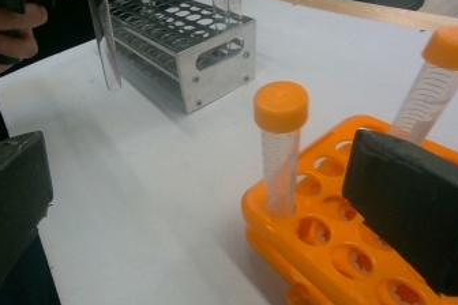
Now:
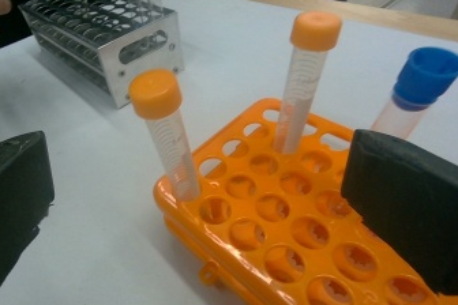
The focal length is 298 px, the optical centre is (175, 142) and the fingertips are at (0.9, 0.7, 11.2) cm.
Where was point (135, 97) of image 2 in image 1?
[261, 109]
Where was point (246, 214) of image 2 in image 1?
[349, 239]
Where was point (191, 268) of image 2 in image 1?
[274, 287]
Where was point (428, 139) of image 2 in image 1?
out of view
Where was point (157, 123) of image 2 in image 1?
[275, 137]
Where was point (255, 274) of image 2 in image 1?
out of view
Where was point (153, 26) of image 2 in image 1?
[232, 33]
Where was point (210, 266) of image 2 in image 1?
[300, 288]
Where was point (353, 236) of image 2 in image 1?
out of view
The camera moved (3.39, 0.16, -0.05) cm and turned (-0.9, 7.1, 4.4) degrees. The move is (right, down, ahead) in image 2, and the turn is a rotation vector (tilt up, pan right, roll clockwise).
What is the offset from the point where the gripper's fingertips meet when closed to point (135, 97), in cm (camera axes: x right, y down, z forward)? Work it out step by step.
Match in image 1: (261, 109)
Lens distortion: small
With the camera's turn undone = (261, 109) rotated by (0.9, -7.1, -4.4) degrees = (219, 100)
Parallax in x = 219 − 135 = 84 px
Pixels from centre = 219 − 175 = 44 px
Depth = (focal length × move right − pixels from centre × move ahead) / parallax = (298 × 3.39 − 44 × (-0.05)) / 84 = (1010.22 − (-2.2)) / 84 = 1012.42 / 84 = 12.1 cm
Right of the camera = (x − centre x) × depth / focal length = (135 − 175) × 12.1 / 298 = -1.6 cm
Down from the camera = (y − centre y) × depth / focal length = (97 − 142) × 12.1 / 298 = -1.8 cm
From the fingertips = (right, down, depth) − fingertips = (-1.6, -1.8, 12.1) − (0.9, 0.7, 11.2) = (-2.5, -2.5, 0.9) cm
If I closed now, would that point be between the fingertips? no
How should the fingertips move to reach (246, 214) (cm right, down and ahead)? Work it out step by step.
Match in image 1: (349, 239)
Lens distortion: small
With the camera's turn undone = (349, 239) rotated by (0.9, -7.1, -4.4) degrees = (308, 217)
Parallax in x = 308 − 246 = 62 px
Pixels from centre = 308 − 175 = 133 px
Depth = (focal length × move right − pixels from centre × move ahead) / parallax = (298 × 3.39 − 133 × (-0.05)) / 62 = (1010.22 − (-6.65)) / 62 = 1016.87 / 62 = 16.4 cm
Right of the camera = (x − centre x) × depth / focal length = (246 − 175) × 16.4 / 298 = 3.9 cm
Down from the camera = (y − centre y) × depth / focal length = (214 − 142) × 16.4 / 298 = 4.0 cm
From the fingertips = (right, down, depth) − fingertips = (3.9, 4.0, 16.4) − (0.9, 0.7, 11.2) = (3.0, 3.3, 5.2) cm
If I closed now, would that point be between the fingertips? no
